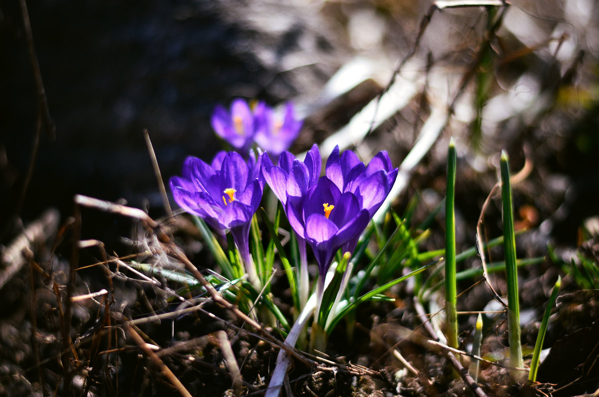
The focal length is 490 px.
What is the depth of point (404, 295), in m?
0.296
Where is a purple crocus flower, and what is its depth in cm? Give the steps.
Pixel: (294, 195)
Edge pixels: (288, 152), (305, 304)
Span in the image = √((305 - 288)² + (304 - 152)²) = 153 px
Real span ≈ 6.6 cm
Distance from the camera = focal length · real span / span in the image = 490 · 6.6 / 153 = 21.1 cm
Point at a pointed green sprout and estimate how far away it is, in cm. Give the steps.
Pixel: (510, 271)
Edge pixels: (503, 151), (517, 379)
Span in the image = √((517 - 503)² + (379 - 151)²) = 228 px
Real span ≈ 10.3 cm
Distance from the camera = focal length · real span / span in the image = 490 · 10.3 / 228 = 22.1 cm
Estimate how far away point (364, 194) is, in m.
0.206
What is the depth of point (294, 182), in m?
0.208
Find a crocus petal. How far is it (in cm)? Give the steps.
Pixel: (321, 239)
Edge pixels: (317, 213), (326, 271)
Span in the image = √((326 - 317)² + (271 - 213)²) = 59 px
Real span ≈ 2.5 cm
Distance from the camera = focal length · real span / span in the image = 490 · 2.5 / 59 = 20.8 cm
